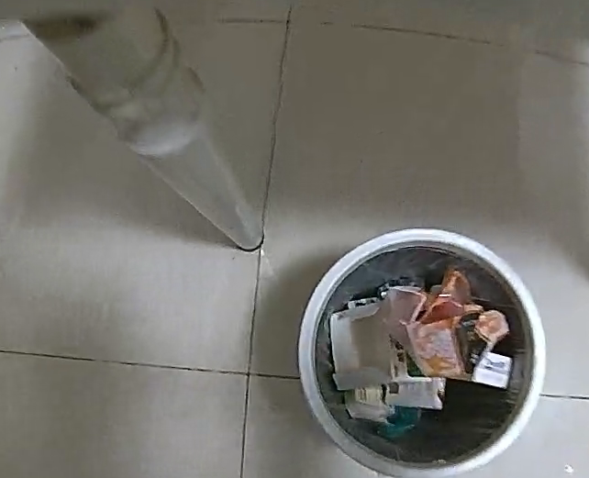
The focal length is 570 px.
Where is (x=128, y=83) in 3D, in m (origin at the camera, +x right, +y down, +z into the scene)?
(-0.094, -0.092, 0.303)

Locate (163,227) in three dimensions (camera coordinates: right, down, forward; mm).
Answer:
(-197, -21, 838)

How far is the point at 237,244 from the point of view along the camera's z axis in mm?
789

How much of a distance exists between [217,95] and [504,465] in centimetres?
72.7

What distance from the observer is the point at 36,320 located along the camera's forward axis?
814 mm

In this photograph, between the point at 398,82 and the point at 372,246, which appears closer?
the point at 372,246

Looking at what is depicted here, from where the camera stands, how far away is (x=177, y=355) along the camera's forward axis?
2.593ft

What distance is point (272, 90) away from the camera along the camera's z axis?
893 mm

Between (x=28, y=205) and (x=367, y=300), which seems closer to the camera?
(x=367, y=300)

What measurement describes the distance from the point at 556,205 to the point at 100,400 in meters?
0.764

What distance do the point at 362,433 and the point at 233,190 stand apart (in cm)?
28.4

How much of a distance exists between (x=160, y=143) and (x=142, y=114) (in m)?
0.041

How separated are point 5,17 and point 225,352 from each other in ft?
2.113

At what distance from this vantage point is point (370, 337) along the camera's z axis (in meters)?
0.563

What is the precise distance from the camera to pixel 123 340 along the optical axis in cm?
79.9

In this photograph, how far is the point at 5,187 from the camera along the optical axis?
0.877m

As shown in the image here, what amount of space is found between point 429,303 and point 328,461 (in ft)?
1.104

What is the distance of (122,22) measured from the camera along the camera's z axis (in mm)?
254

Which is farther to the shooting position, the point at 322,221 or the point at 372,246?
the point at 322,221

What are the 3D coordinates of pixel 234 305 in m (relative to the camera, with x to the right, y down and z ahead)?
(-0.087, 0.094, 0.804)

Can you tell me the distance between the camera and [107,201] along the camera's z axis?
85.5 centimetres
